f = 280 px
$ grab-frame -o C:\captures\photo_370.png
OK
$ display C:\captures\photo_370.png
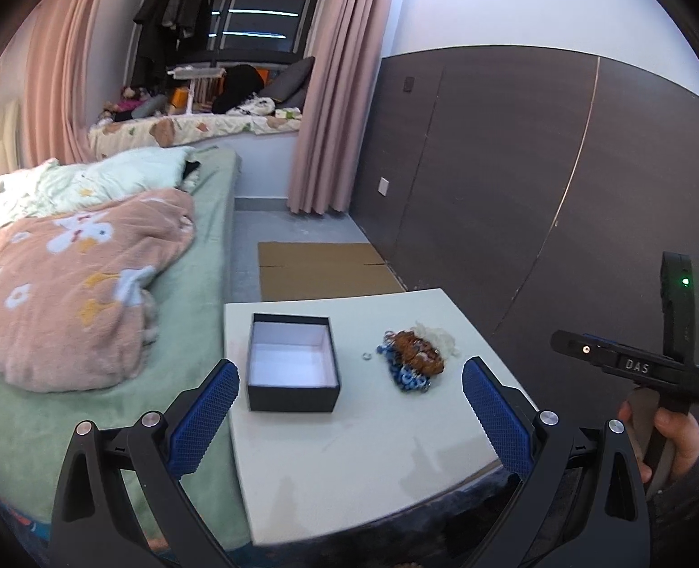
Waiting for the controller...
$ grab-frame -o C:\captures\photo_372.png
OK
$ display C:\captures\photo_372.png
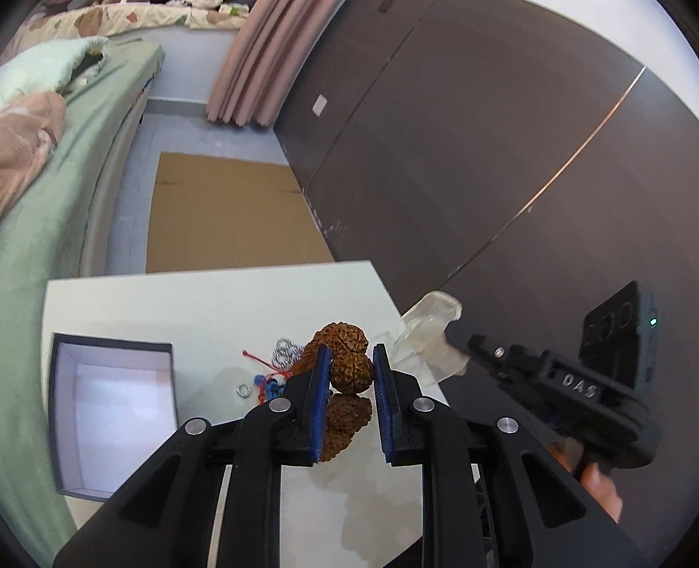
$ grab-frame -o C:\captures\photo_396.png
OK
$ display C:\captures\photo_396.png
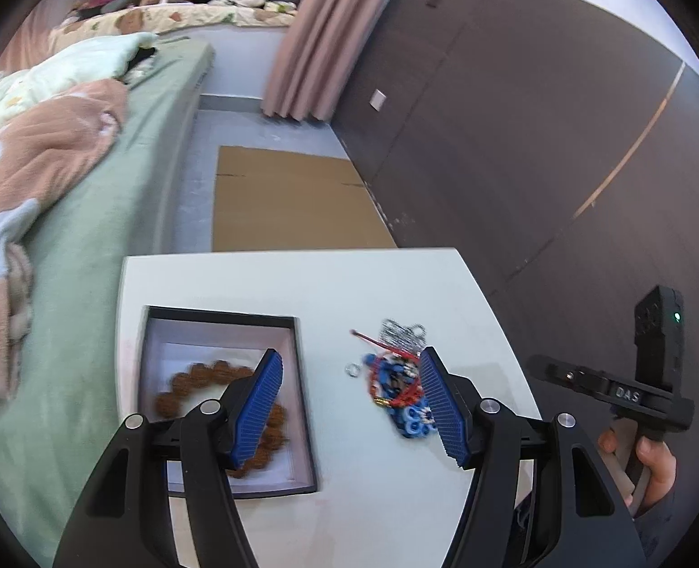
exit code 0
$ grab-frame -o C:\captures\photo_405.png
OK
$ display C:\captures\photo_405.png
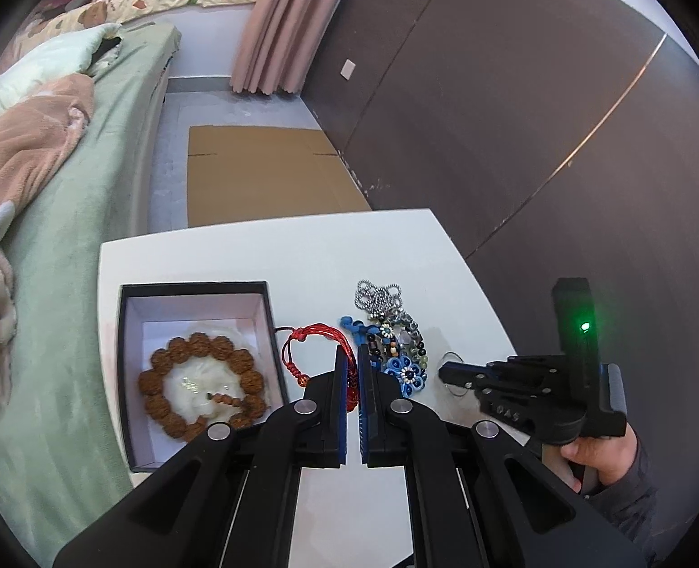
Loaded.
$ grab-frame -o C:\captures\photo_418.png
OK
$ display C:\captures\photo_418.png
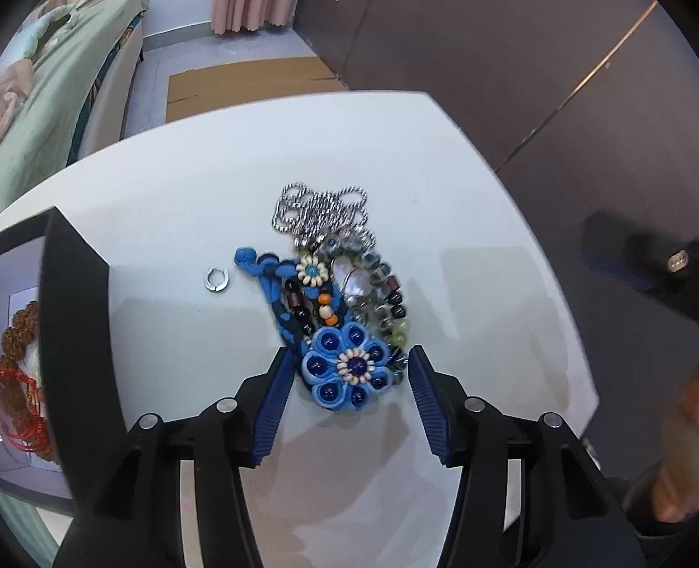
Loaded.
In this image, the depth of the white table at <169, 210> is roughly 0.133 meters.
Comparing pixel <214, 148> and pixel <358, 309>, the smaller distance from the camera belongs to pixel <358, 309>.
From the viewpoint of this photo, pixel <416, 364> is 0.106 meters away.
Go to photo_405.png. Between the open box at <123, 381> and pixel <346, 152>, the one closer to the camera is the open box at <123, 381>.
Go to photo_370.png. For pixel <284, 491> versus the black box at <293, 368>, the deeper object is the black box at <293, 368>.
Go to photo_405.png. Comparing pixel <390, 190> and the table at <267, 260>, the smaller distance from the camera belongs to the table at <267, 260>.
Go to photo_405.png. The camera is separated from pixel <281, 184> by 0.975 meters.
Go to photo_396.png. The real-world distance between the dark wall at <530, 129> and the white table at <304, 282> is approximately 0.748 meters.
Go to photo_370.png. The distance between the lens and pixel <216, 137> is 1.430 meters.
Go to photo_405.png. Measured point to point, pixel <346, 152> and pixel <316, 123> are 0.362 meters apart.
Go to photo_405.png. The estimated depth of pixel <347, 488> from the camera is 0.180 meters.
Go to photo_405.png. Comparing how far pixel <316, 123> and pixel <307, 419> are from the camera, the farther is pixel <316, 123>.
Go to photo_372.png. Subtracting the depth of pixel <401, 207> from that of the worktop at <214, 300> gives -0.570 meters.
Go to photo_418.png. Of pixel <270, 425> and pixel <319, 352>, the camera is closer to pixel <270, 425>.
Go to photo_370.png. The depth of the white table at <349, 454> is 0.279 meters.
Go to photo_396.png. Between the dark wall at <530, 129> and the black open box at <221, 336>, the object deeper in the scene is the dark wall.
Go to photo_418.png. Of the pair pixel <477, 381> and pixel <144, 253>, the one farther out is pixel <477, 381>.
